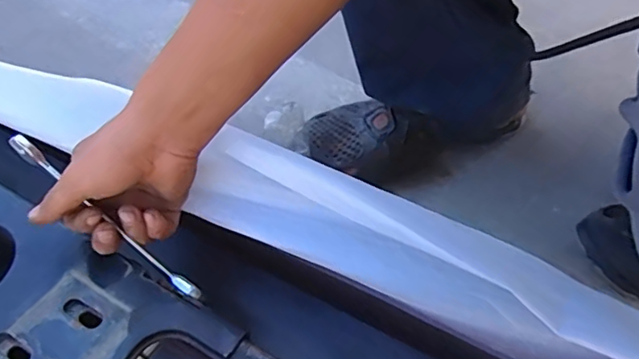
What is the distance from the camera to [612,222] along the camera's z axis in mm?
524

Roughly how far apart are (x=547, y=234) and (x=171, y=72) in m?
0.379

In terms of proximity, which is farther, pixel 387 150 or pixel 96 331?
pixel 387 150

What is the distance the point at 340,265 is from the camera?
42.0 centimetres

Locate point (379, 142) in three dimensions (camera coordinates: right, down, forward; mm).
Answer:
(59, -37, 565)

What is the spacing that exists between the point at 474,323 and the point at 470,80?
0.242 metres

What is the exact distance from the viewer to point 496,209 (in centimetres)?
57.1

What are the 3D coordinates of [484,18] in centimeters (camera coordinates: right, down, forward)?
(14.6, -14.4, 50.9)

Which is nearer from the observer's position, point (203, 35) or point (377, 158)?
point (203, 35)

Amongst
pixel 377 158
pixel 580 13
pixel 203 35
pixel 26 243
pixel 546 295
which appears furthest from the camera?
pixel 580 13

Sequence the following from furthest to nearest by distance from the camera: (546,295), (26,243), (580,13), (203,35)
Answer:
(580,13), (26,243), (546,295), (203,35)

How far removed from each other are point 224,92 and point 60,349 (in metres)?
0.203

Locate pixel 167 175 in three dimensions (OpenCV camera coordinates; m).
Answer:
(-0.107, -0.003, 0.389)

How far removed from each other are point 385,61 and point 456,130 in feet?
0.353

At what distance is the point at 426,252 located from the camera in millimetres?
414

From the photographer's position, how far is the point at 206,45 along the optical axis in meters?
0.347

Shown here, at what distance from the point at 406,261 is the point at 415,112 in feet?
0.596

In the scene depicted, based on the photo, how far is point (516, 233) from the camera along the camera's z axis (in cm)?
55.0

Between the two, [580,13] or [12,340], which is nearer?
[12,340]

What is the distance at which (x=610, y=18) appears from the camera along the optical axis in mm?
818

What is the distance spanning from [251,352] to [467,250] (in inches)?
6.58

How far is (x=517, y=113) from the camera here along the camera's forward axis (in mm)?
604

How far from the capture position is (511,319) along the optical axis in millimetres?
384
